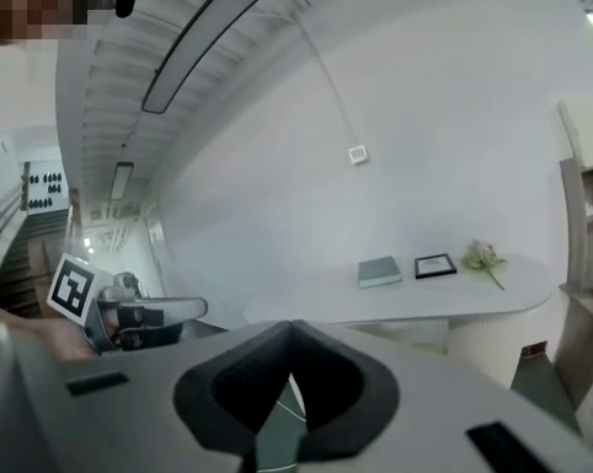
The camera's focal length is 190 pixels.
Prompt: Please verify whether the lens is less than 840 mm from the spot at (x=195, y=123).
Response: Nope

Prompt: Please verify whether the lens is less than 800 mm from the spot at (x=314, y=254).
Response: Nope

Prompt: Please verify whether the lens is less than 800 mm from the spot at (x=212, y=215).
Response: Nope

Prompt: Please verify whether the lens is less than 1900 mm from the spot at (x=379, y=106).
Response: Yep

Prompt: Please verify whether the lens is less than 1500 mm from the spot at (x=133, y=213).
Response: Nope

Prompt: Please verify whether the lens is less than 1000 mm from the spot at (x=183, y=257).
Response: Nope

